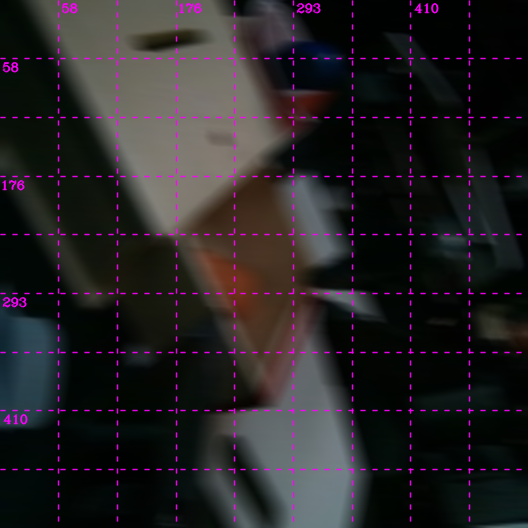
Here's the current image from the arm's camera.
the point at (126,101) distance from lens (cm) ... 15.9
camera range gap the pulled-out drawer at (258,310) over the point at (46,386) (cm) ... 14.0
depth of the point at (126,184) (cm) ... 15.2
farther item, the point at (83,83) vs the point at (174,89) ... point at (174,89)
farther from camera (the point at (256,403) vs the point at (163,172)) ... point at (256,403)
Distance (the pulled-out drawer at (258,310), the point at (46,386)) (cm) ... 17.3
